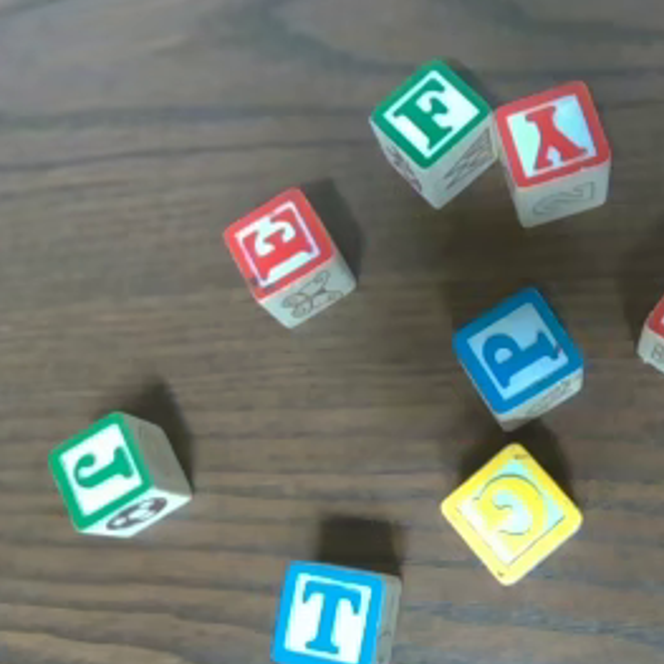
If I tell you to grab whichever is farther right in the image, which do you take, the yellow cube @ 513,513 or the blue-edged cube @ 339,602? Answer: the yellow cube
If a robot mixed up left and right and fetched what it thought was the left one of the yellow cube @ 513,513 and the blue-edged cube @ 339,602 in this image, which would it bring, the yellow cube @ 513,513 or the blue-edged cube @ 339,602? Answer: the yellow cube
